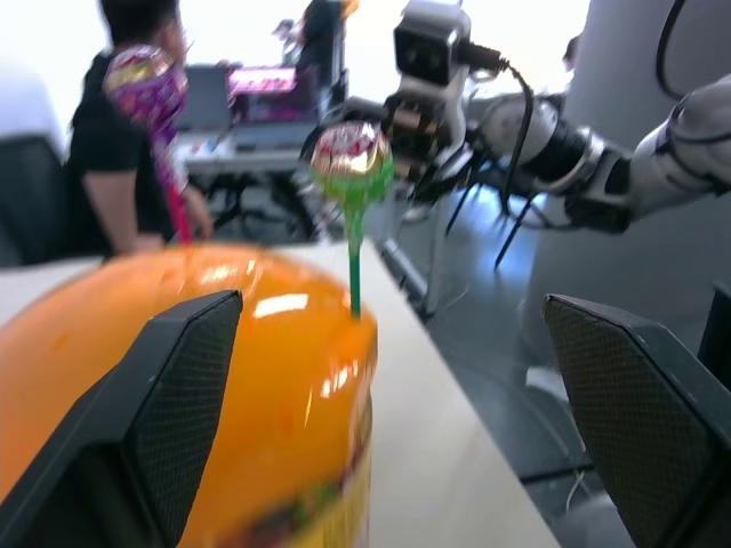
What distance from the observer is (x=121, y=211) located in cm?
92.1

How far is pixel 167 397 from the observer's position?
6.5 centimetres

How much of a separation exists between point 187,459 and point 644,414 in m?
0.071

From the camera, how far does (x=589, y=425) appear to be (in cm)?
8.5

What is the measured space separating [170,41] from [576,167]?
3.340ft

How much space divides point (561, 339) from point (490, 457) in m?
0.306

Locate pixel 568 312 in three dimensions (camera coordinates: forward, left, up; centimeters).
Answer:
(9.3, -4.2, -0.8)

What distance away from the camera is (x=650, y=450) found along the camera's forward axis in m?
0.067

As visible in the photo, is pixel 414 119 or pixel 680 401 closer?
pixel 680 401

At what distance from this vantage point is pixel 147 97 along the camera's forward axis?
18.5 cm

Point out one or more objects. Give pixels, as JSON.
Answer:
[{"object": "seated person", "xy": [119, 147]}]

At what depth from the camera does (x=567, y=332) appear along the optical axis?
9.4 centimetres

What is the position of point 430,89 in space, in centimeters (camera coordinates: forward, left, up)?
(32.4, -4.7, 13.3)

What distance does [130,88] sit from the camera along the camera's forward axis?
18.3 centimetres

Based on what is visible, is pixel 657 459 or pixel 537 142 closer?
pixel 657 459

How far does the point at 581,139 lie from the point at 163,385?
0.422 m

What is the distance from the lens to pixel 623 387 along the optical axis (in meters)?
0.073
